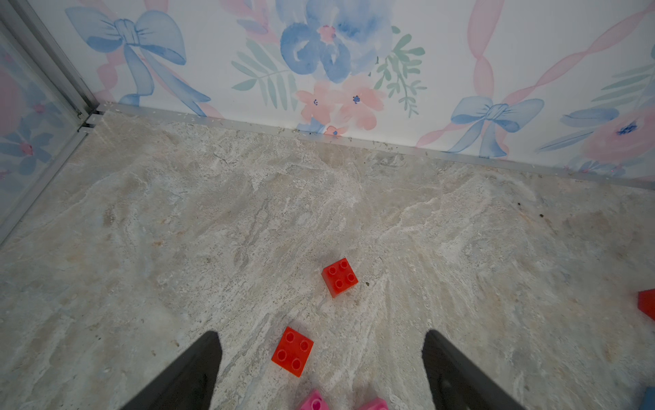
The small square red plastic brick at x=294, y=347 less wide than 1.4 cm? True or false?
Answer: false
distance from camera to the small square red plastic brick at x=294, y=347?
Answer: 22.6 cm
